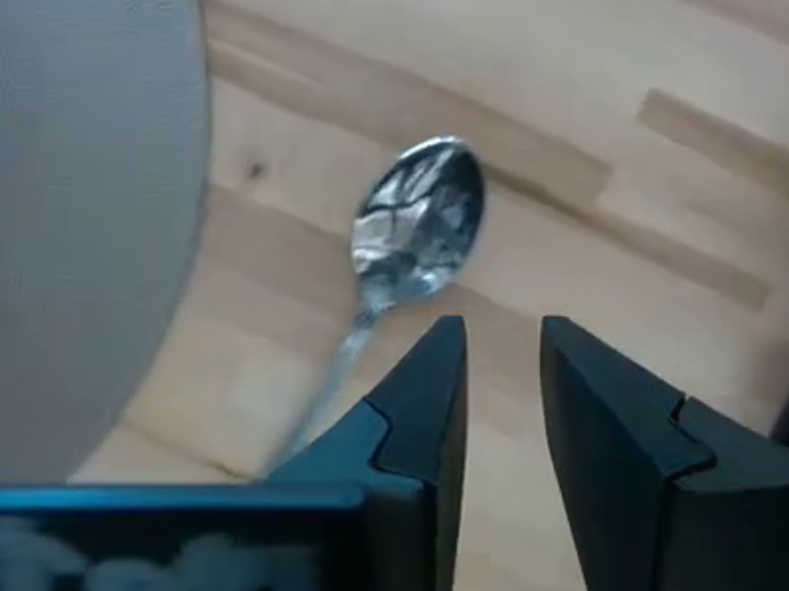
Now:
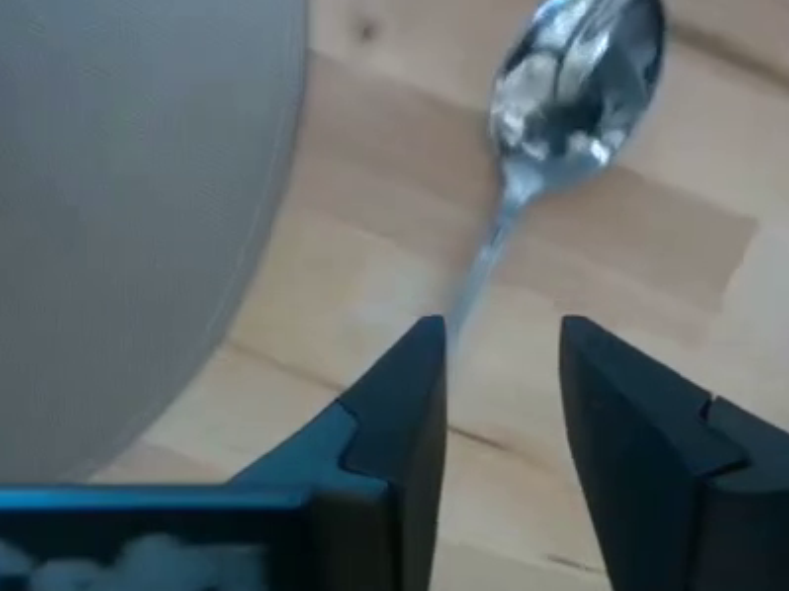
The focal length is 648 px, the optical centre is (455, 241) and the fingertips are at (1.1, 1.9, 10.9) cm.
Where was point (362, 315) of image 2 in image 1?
[243, 404]
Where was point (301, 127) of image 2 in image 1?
[199, 245]
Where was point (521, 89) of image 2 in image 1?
[375, 224]
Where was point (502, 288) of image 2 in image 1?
[361, 384]
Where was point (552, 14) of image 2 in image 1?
[401, 168]
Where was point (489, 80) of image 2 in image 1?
[351, 215]
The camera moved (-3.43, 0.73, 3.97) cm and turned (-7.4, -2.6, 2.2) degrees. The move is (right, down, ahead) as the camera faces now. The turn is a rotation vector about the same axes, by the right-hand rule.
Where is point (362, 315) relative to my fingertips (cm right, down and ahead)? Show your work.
Match in image 1: (243, 404)
Lens distortion: small
With the camera's turn undone = (243, 404) rotated by (7.4, 2.6, -2.2) degrees = (284, 323)
Disparity in x = 284 − 362 = -78 px
Pixels from centre = 284 − 455 = -171 px
Depth = (focal length × move right − pixels from centre × move ahead) / disparity = (648 × (-3.43) − (-171) × 3.97) / (-78) = (-2222.64 − (-678.87)) / (-78) = -1543.77 / (-78) = 19.8 cm
Right of the camera = (x − centre x) × depth / focal length = (362 − 455) × 19.8 / 648 = -2.8 cm
Down from the camera = (y − centre y) × depth / focal length = (315 − 241) × 19.8 / 648 = 2.3 cm
Offset = (right, down, depth) − fingertips = (-2.8, 2.3, 19.8) − (1.1, 1.9, 10.9) = (-3.9, 0.4, 8.9) cm
Is that point where the fingertips would close? no
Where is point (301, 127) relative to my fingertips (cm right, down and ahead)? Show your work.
Match in image 1: (199, 245)
Lens distortion: small
With the camera's turn undone = (199, 245) rotated by (7.4, 2.6, -2.2) degrees = (230, 171)
Disparity in x = 230 − 301 = -71 px
Pixels from centre = 230 − 455 = -225 px
Depth = (focal length × move right − pixels from centre × move ahead) / disparity = (648 × (-3.43) − (-225) × 3.97) / (-71) = (-2222.64 − (-893.25)) / (-71) = -1329.39 / (-71) = 18.7 cm
Right of the camera = (x − centre x) × depth / focal length = (301 − 455) × 18.7 / 648 = -4.4 cm
Down from the camera = (y − centre y) × depth / focal length = (127 − 241) × 18.7 / 648 = -3.3 cm
Offset = (right, down, depth) − fingertips = (-4.4, -3.3, 18.7) − (1.1, 1.9, 10.9) = (-5.5, -5.2, 7.8) cm
Is that point where the fingertips would close? no
